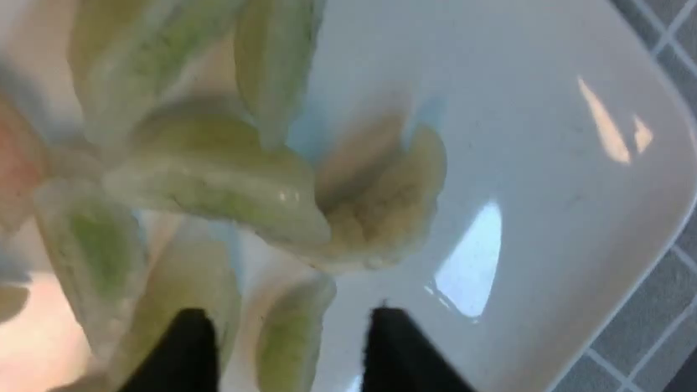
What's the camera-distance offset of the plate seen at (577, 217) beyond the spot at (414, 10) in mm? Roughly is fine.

35

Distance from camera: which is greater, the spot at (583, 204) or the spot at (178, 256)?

spot at (583, 204)

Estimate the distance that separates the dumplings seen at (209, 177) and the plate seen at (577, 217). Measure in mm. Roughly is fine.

129

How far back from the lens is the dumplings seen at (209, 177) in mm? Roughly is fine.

195

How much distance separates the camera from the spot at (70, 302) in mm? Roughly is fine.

205

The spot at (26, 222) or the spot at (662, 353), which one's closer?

spot at (26, 222)

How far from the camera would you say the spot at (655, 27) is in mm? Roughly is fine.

258

